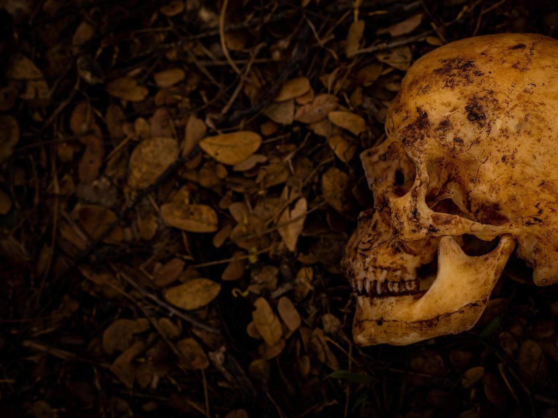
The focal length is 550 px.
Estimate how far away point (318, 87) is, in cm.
40.1
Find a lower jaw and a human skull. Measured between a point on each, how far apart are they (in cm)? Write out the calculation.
Lower jaw: pixel (437, 301), depth ≈ 29.6 cm
Human skull: pixel (510, 184), depth ≈ 27.9 cm
Gap in the image plane ≈ 7.2 cm
Depth gap = 29.6 - 27.9 = 1.7 cm
Total distance = √(gap in the image plane² + depth gap²) = √(7.2² + 1.7²) = 7.4 cm
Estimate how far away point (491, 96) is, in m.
0.284
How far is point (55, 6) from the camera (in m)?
0.411
